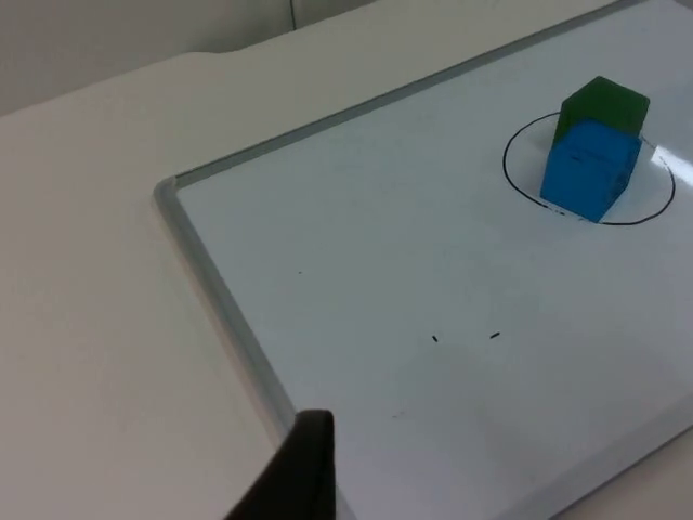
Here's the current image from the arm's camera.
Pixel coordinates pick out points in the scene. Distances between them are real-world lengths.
* **point (668,463) / point (643,202) distance:** 21.8 centimeters
* **farther from viewpoint point (668,463) vs point (126,241):** point (126,241)
* **point (643,202) depth estimate:** 52.4 centimeters
* **distance camera to point (342,366):** 44.5 centimeters
* **point (169,63) depth (from camera):** 70.8 centimeters
* **farther from viewpoint point (34,395) vs point (64,237):** point (64,237)
* **point (342,366) → point (169,63) length:** 43.0 centimeters
